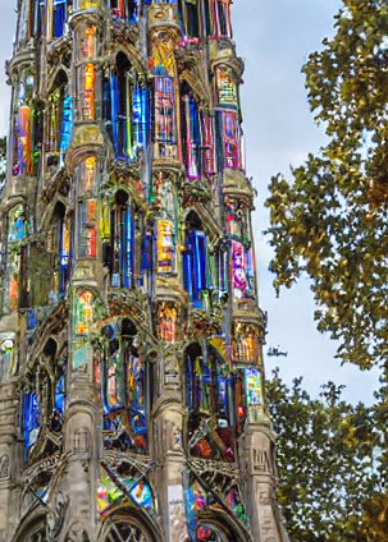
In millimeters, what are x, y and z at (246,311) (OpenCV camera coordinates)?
(1317, 1006, 34005)

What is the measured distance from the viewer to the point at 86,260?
32224 millimetres

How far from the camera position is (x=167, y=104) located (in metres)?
35.2

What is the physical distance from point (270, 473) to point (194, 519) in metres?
2.34

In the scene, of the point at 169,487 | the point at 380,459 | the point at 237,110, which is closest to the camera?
the point at 380,459

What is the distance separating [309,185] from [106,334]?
52.6 ft

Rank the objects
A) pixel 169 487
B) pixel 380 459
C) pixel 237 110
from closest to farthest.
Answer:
pixel 380 459 → pixel 169 487 → pixel 237 110

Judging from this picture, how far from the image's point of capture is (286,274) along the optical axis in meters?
16.8

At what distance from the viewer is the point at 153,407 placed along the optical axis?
3164 cm

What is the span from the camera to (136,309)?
3256 centimetres

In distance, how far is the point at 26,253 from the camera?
34.8 metres

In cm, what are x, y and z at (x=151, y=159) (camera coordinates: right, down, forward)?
(-108, -288, 3437)

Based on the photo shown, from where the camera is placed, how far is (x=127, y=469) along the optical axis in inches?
1207

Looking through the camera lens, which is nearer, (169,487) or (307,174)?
(307,174)

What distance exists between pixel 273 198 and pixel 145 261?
17.0 m

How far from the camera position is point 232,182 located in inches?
1406

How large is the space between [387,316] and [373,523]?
2.55 metres

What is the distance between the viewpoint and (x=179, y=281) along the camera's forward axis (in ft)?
108

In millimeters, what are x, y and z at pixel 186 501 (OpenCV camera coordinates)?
(-182, 5139, 30435)

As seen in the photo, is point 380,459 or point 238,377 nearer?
point 380,459

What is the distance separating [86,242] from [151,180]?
2823 mm

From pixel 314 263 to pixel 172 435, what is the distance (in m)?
15.1

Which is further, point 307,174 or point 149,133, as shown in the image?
point 149,133
